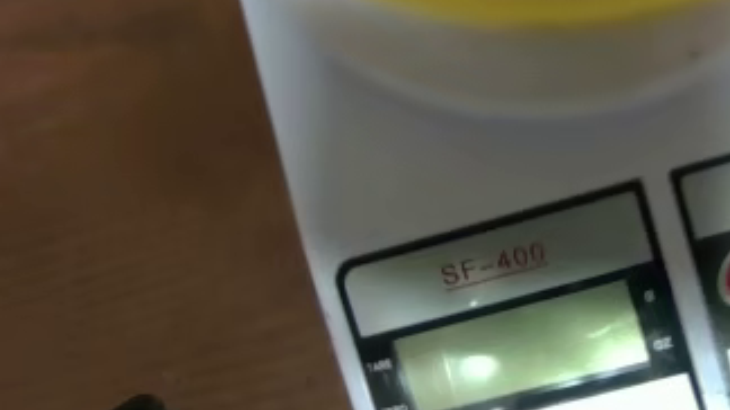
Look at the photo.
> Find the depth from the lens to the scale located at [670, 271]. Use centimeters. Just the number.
14.1
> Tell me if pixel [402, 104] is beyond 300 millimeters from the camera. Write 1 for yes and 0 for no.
0
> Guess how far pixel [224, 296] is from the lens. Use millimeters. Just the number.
192
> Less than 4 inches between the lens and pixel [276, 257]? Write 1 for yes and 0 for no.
0
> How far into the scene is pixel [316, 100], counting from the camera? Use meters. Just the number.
0.159
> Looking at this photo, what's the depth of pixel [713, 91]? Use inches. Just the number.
5.3
